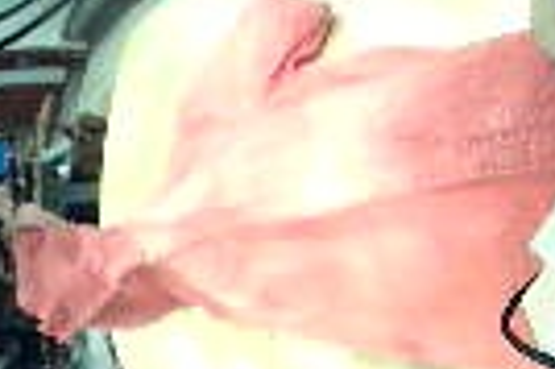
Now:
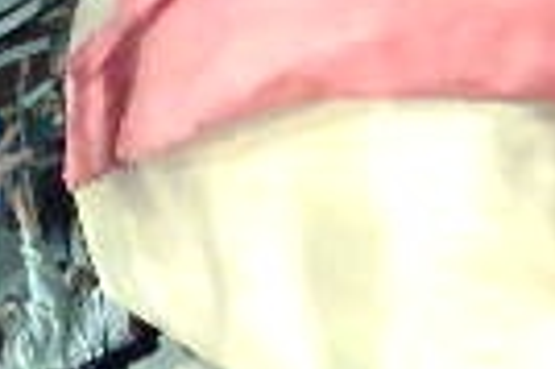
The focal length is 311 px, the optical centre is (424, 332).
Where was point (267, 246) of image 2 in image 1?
out of view
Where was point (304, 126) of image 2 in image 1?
[398, 367]
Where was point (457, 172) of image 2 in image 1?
out of view
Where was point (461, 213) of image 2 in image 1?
out of view
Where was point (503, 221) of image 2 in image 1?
out of view
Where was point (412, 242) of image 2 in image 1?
out of view
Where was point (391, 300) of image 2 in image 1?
out of view
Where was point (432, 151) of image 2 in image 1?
out of view
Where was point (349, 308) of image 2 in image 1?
out of view
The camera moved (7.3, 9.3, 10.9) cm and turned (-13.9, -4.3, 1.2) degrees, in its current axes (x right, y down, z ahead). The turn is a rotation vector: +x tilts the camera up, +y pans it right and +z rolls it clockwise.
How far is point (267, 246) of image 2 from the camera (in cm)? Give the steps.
Same point in image 1: out of view, so can't triangulate
Estimated depth: about 22.7 cm
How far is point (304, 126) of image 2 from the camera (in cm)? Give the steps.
Same point in image 1: (398, 367)
Lens distortion: too large to triangulate
Estimated depth: about 16.5 cm
